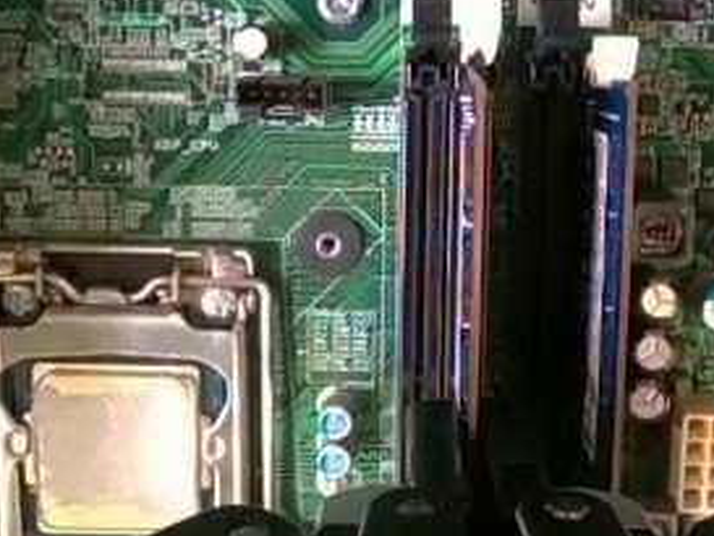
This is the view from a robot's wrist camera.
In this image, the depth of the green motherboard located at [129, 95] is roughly 7.2 inches.
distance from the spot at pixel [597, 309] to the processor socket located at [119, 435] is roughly 3.5 inches
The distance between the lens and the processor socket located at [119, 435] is 7.6 inches.
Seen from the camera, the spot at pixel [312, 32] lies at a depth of 7.0 inches.
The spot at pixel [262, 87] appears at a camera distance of 7.1 inches.
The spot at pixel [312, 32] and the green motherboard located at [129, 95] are 1.4 inches apart.
